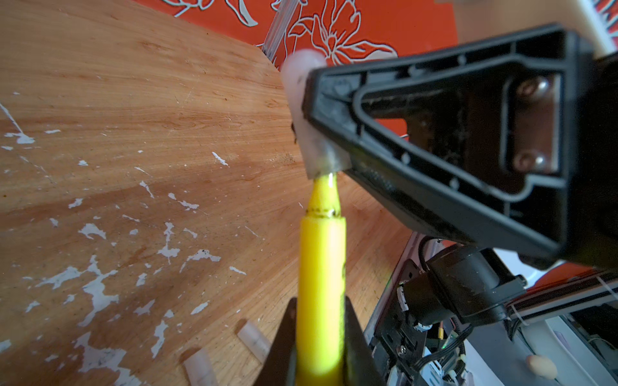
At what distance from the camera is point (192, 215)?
9.57 inches

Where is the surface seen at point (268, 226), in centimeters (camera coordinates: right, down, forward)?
(-6.2, 5.2, 29.3)

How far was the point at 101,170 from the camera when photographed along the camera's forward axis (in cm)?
21.8

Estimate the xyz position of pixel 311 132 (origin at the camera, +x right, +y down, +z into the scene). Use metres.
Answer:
(-0.001, -0.015, 0.067)

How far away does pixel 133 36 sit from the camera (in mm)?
376

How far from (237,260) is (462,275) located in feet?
0.880

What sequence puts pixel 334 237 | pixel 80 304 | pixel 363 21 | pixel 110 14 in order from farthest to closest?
pixel 363 21
pixel 110 14
pixel 80 304
pixel 334 237

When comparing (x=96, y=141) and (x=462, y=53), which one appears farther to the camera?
(x=96, y=141)

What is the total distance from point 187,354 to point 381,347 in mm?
228

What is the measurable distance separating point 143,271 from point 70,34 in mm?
346

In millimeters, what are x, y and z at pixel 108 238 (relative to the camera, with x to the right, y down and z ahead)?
(-179, 43, 188)

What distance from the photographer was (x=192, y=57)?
44.7cm

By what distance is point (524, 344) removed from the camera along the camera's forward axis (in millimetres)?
510

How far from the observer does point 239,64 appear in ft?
1.801

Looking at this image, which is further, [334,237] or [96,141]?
[96,141]

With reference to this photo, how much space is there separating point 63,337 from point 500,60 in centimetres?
26.7

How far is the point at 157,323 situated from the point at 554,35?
267 millimetres

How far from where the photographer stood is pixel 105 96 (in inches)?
10.67

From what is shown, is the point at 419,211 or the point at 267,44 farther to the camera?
the point at 267,44

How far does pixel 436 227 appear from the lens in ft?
0.265

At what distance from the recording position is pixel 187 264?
0.691 ft

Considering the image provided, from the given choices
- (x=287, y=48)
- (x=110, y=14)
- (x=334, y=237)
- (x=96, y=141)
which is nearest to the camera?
(x=334, y=237)

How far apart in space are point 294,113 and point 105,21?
19.82 inches
